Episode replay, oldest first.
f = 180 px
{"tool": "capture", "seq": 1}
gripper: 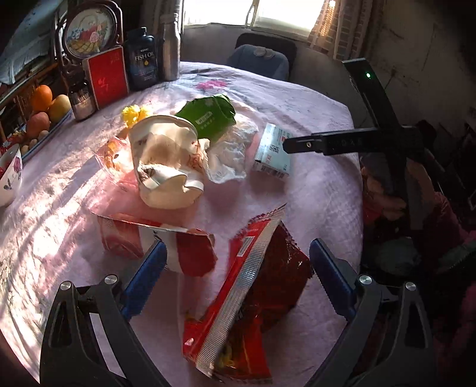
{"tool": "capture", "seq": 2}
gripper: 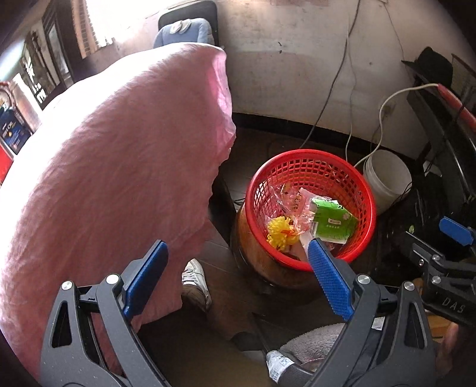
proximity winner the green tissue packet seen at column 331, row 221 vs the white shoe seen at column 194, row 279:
green tissue packet
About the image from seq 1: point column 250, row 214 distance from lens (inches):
7
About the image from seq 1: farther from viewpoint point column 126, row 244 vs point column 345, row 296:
point column 126, row 244
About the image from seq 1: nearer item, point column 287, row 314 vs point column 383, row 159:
point column 287, row 314
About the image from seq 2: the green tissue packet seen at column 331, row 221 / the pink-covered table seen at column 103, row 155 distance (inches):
12
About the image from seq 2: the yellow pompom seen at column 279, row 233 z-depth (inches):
10
